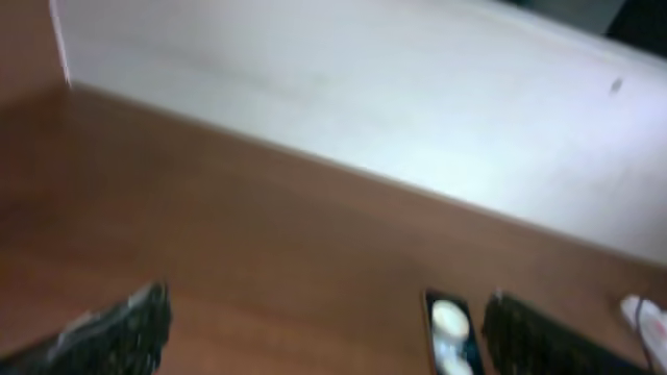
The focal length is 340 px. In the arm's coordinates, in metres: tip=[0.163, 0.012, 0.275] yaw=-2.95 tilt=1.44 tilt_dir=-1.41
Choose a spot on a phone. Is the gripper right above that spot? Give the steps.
Phone: pixel (449, 332)
Spot straight below the gripper: below the picture
Offset right in the picture ≈ 0.246 m
Offset up in the picture ≈ 0.212 m
Picture right, in the arm's axes = (cos(yaw), sin(yaw)) = (cos(-2.95), sin(-2.95)) = (-0.982, -0.190)
Picture up, in the arm's axes = (-sin(yaw), cos(yaw)) = (0.190, -0.982)
Move = offset right · picture right + offset up · picture up = 0.246 · (-0.982, -0.190) + 0.212 · (0.190, -0.982) = (-0.201, -0.255) m
Target = tip + move = (0.163, 0.012) + (-0.201, -0.255) = (-0.038, -0.243) m
Distance to move = √((-0.201)² + (-0.255)²) = 0.325 m
Lined up (within 0.02 m)? 0.325 ≥ 0.02, so no
